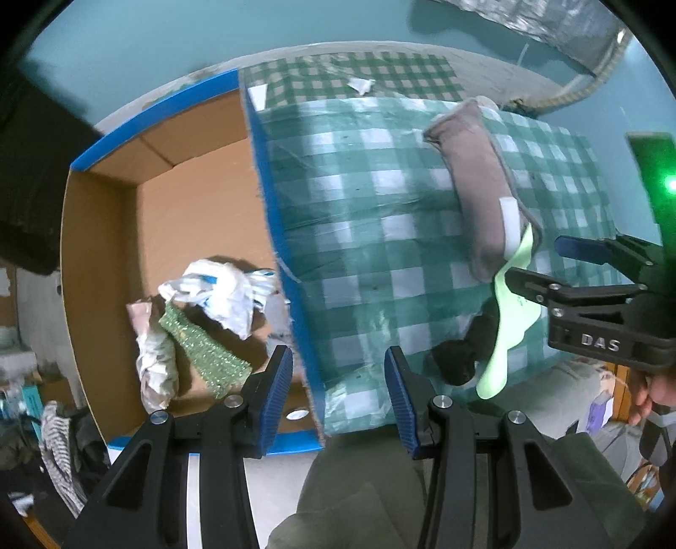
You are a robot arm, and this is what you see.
[INFO] straight-line distance the spot at (410,150) to the spot at (356,273) (inches): 6
[INFO] the spot at (410,150) depth (inches): 10
[INFO] shallower of the spot at (211,355) and the spot at (356,273): spot at (211,355)
[INFO] the spot at (432,370) z-depth (inches): 10
[INFO] distance from the spot at (435,97) to the spot at (432,370) (inches): 32
[INFO] front-most of the spot at (180,292), the spot at (435,97): spot at (180,292)
[INFO] the spot at (221,138) range from camera (inches): 9
[INFO] range the spot at (180,292) to the spot at (221,138) (inches): 7
